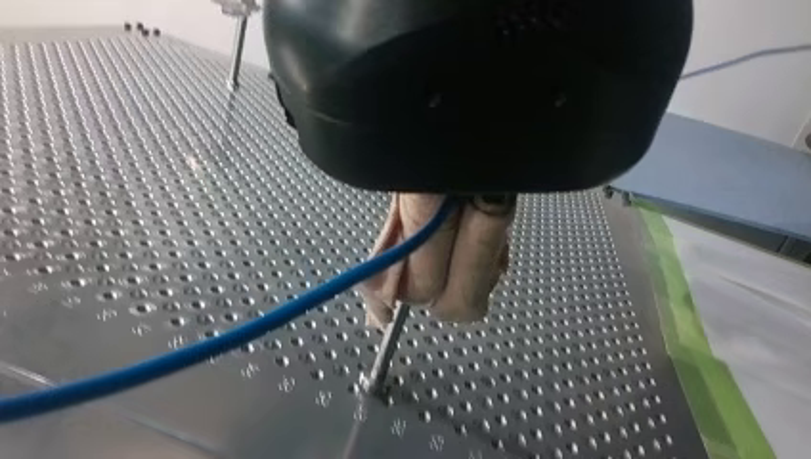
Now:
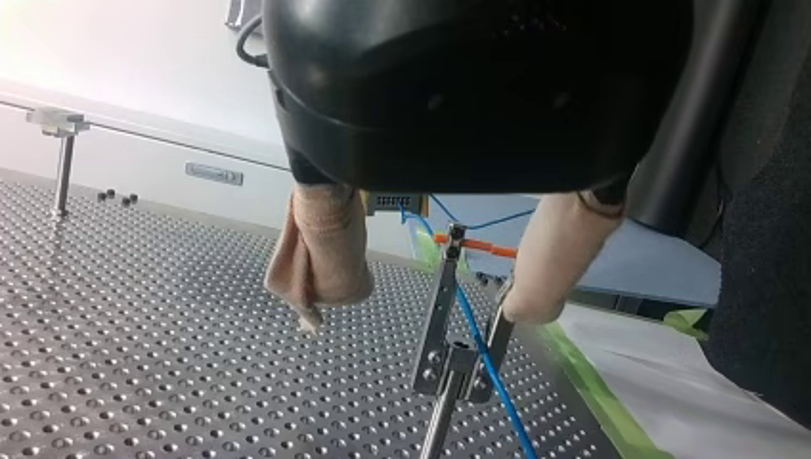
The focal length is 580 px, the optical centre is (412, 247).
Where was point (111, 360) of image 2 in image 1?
[240, 186]
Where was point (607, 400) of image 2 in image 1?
[682, 309]
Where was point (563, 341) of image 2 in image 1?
[666, 257]
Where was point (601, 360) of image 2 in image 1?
[704, 281]
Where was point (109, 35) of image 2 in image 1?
out of view
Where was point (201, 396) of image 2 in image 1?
[297, 222]
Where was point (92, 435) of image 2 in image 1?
[209, 227]
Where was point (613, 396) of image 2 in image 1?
[691, 309]
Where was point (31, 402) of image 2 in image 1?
[174, 199]
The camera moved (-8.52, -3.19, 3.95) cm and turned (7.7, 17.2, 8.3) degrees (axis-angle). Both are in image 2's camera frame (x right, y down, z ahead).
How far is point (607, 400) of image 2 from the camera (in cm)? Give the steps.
In image 1: (682, 309)
Lens distortion: small
Without the rotation = (682, 309) rotated by (-7.7, -17.2, -8.3) degrees = (505, 355)
Parallax in x = 505 - 607 = -102 px
Pixels from centre = 505 - 412 = 93 px
Depth = (focal length * move right - pixels from centre * move ahead) / parallax = (580 * (-8.52) - 93 * 3.95) / (-102) = (-4941.6 - 367.35) / (-102) = -5308.95 / (-102) = 52.0 cm
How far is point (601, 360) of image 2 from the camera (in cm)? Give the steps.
In image 1: (704, 281)
Lens distortion: small
Without the rotation = (704, 281) rotated by (-7.7, -17.2, -8.3) degrees = (519, 326)
Parallax in x = 519 - 601 = -82 px
Pixels from centre = 519 - 412 = 107 px
Depth = (focal length * move right - pixels from centre * move ahead) / parallax = (580 * (-8.52) - 107 * 3.95) / (-82) = (-4941.6 - 422.65) / (-82) = -5364.25 / (-82) = 65.4 cm
